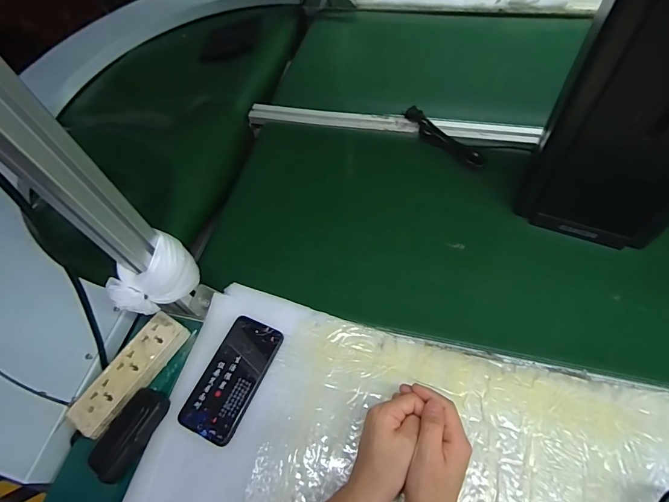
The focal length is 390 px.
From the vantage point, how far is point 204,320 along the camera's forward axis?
1.857 feet

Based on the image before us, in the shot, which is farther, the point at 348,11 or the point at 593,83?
the point at 348,11

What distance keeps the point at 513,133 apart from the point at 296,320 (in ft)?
1.69

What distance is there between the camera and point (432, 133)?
72.8 centimetres

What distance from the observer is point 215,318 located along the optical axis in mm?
557

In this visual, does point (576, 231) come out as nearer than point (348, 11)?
Yes

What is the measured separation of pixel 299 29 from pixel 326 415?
94.8 centimetres

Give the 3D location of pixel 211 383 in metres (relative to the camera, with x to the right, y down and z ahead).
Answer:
(-0.162, 0.174, 0.509)

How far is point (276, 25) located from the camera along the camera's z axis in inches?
39.24

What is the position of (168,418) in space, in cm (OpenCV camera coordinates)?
(-21.4, 21.6, 49.8)

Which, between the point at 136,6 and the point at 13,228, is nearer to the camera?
the point at 13,228

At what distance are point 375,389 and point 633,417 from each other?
297 millimetres

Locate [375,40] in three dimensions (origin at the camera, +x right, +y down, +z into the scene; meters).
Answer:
(0.110, -0.558, 1.024)

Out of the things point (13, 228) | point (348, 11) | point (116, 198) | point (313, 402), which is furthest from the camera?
point (348, 11)

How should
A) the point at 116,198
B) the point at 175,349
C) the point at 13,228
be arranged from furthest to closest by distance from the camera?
the point at 13,228
the point at 175,349
the point at 116,198

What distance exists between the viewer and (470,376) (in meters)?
0.49

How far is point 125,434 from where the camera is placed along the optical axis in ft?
1.56

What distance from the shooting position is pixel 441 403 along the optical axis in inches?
16.36

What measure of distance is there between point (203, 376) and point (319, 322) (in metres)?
0.17

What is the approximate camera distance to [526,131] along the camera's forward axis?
2.279ft

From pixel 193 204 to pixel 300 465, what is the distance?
49.1 cm

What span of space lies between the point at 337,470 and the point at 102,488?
287 mm

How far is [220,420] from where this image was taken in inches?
19.08
